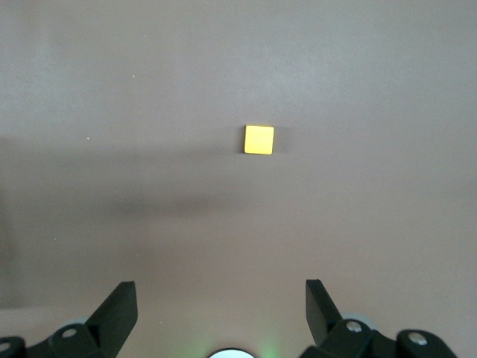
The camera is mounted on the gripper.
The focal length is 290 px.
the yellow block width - 2.0 inches.
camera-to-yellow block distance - 20.9 inches.
